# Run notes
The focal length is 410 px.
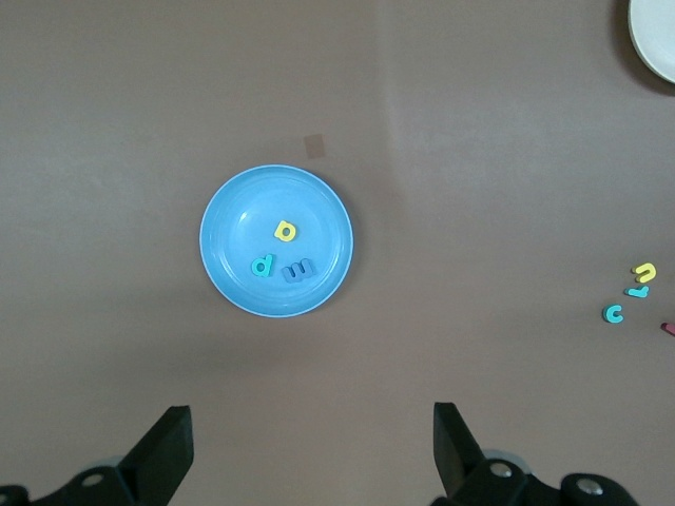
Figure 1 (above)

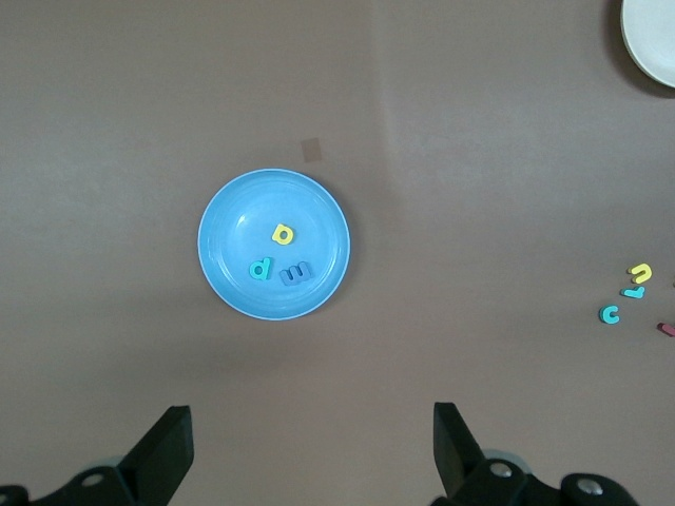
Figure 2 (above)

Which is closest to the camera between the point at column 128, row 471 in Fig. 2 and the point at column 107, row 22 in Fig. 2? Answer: point at column 128, row 471 in Fig. 2
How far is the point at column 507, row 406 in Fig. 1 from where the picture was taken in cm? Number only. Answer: 57.5
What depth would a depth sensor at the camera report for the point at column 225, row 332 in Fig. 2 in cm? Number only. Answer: 57.0
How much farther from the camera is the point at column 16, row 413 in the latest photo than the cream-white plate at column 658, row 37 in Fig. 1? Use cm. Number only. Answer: 8.0
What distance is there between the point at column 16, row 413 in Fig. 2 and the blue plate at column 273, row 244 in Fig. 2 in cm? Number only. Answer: 45.2
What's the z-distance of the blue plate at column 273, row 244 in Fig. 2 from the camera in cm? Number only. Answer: 55.1
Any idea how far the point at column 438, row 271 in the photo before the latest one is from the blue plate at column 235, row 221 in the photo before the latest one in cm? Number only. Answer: 27.9
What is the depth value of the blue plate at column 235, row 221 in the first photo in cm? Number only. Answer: 54.4
